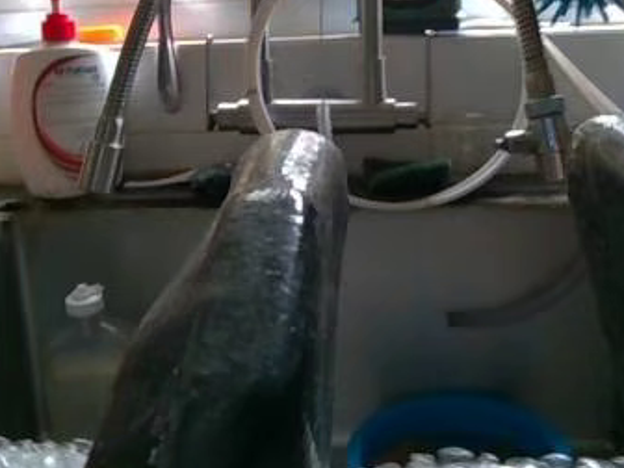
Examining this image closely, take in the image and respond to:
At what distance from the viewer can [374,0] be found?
1.959 feet

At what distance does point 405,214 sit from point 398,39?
152mm

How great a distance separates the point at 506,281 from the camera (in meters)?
0.623

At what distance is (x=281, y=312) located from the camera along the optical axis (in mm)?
62

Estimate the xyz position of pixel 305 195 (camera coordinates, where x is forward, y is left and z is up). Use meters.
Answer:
(0.078, 0.001, 0.004)

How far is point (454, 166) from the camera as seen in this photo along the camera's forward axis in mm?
626

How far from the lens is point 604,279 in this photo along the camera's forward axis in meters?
0.086

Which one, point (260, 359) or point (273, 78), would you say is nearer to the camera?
point (260, 359)

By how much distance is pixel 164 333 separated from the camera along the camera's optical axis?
0.063m

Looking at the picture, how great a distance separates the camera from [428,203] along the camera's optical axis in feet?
1.957

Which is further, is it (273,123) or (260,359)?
(273,123)

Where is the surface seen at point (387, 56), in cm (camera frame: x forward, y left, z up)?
(62.4, -6.4, 15.3)

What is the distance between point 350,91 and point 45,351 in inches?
14.16

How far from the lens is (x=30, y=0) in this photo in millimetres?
753

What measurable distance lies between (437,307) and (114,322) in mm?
272

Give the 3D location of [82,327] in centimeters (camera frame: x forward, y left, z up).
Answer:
(61.4, 18.5, -7.4)

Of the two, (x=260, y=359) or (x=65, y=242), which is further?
(x=65, y=242)

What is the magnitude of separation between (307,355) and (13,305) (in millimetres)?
659

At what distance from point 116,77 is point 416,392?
37.0 centimetres

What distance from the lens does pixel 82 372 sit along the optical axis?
0.614 meters

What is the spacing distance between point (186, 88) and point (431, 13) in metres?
0.237
